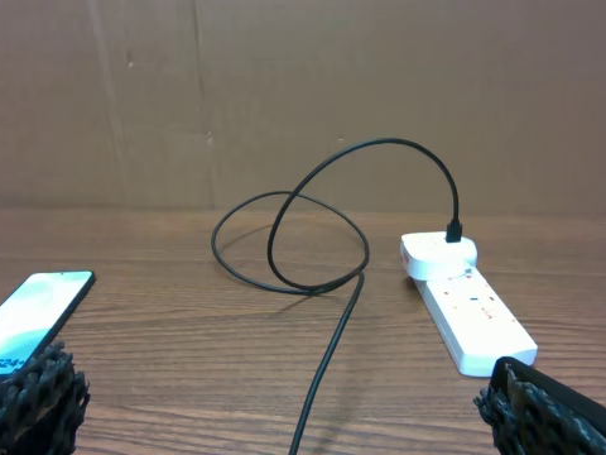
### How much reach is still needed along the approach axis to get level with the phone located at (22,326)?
Looking down the gripper's axis, the fingertips are behind the phone located at (22,326) by 23.6 centimetres.

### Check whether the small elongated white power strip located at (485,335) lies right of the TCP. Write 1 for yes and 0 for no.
1

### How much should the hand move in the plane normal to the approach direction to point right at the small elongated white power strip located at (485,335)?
To center the small elongated white power strip located at (485,335) on the tool axis, the gripper moves 15.8 centimetres right and 15.0 centimetres down.

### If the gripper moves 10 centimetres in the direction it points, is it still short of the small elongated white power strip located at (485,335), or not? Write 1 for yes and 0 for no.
1

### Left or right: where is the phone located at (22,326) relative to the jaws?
For alignment with the phone located at (22,326), the direction of travel is left.

